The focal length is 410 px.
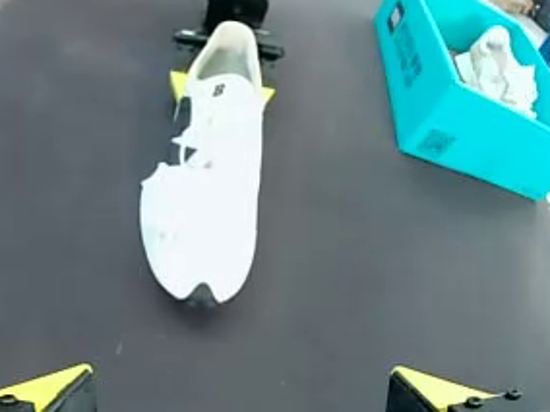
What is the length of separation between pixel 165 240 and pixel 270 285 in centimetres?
11.7

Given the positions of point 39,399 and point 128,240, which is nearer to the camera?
point 39,399

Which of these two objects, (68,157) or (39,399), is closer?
(39,399)

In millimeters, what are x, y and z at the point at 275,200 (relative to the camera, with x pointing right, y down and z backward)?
(1, -6, -443)

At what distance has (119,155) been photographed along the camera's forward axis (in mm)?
415

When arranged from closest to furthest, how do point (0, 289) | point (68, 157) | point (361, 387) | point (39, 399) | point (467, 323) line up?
point (39, 399)
point (0, 289)
point (361, 387)
point (68, 157)
point (467, 323)

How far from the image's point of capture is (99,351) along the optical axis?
1.015ft

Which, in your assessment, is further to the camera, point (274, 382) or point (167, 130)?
point (167, 130)

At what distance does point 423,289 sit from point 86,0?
0.643 meters

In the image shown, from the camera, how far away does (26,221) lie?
34.6 centimetres

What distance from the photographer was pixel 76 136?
0.413 meters

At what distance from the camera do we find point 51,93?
1.420 feet

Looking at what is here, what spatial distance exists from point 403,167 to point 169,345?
14.80 inches

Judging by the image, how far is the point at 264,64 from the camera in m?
0.470

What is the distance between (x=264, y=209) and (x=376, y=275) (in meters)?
0.141

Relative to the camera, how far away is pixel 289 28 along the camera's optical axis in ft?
2.084

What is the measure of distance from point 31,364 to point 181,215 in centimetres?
18.6

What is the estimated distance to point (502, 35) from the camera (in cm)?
64.7

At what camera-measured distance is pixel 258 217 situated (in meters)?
0.425

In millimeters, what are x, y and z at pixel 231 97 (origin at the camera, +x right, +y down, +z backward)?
(-39, -100, -364)

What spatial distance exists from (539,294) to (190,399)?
496 mm

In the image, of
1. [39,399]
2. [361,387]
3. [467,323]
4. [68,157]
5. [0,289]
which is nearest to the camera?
[39,399]

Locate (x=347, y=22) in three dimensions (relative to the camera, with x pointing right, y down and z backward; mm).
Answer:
(140, -345, -704)
